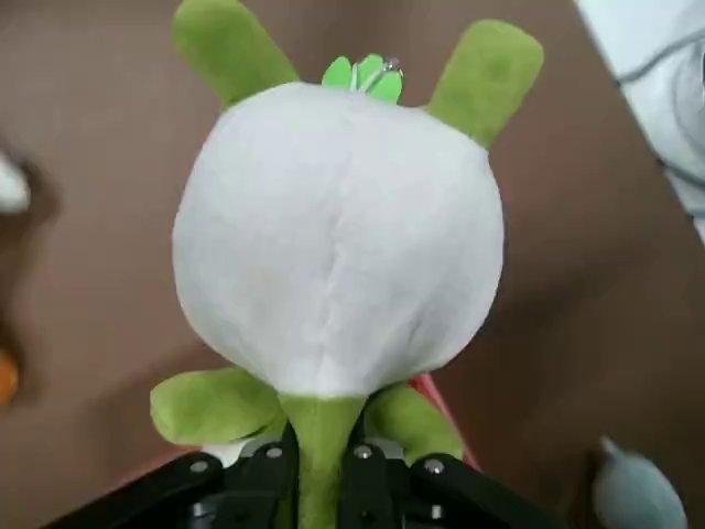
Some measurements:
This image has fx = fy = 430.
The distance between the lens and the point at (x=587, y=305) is 42.4 centimeters.
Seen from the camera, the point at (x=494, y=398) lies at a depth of 42.1 centimeters.
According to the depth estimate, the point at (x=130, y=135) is 39.1 centimeters from the camera.
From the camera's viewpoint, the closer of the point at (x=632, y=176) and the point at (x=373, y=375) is the point at (x=373, y=375).
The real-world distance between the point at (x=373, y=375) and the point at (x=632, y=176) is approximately 41.1 centimeters.
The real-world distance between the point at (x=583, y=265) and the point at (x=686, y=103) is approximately 19.1 centimeters.
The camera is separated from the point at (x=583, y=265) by 42.2 centimeters.
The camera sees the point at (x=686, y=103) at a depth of 42.1 centimeters.
